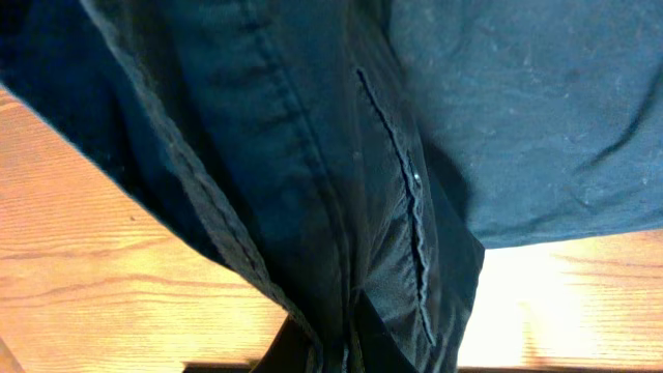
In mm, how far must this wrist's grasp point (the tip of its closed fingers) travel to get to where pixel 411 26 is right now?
223

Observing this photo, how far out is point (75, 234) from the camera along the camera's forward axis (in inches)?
16.76

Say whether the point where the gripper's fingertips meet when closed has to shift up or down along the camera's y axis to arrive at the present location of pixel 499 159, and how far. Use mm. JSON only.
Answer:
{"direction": "up", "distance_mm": 57}

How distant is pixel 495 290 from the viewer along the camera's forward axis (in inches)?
12.77

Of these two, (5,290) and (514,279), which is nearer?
(514,279)

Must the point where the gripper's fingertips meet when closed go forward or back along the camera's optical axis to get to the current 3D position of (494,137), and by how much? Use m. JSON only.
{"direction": "forward", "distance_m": 0.174}

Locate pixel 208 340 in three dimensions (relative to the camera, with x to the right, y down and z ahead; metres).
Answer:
(-0.166, 0.203, 0.443)

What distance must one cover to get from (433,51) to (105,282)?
0.49m

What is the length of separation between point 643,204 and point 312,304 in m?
0.31

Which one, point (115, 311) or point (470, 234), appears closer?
point (470, 234)

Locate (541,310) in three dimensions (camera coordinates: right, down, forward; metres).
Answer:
(0.200, 0.119, 0.322)

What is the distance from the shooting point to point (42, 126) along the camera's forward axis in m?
0.38

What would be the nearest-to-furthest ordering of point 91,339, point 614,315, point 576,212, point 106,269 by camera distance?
1. point 576,212
2. point 614,315
3. point 106,269
4. point 91,339

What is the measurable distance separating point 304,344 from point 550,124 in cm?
27.0

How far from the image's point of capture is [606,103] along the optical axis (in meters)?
0.24

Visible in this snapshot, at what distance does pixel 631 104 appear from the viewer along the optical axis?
9.49 inches

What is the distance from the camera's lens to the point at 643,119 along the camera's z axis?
0.24 m

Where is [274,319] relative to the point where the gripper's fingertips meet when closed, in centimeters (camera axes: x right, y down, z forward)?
(-7.1, 12.5, 30.8)

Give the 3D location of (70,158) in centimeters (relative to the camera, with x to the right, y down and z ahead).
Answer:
(-30.3, -3.4, 38.3)

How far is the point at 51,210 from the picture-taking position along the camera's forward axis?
1.378 feet

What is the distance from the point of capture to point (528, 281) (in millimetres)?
314

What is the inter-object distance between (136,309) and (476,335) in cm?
43.0

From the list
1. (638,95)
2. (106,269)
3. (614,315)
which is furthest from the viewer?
(106,269)

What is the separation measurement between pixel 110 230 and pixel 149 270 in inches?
2.69

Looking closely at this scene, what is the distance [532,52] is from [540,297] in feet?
0.73

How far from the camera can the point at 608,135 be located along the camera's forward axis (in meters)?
0.25
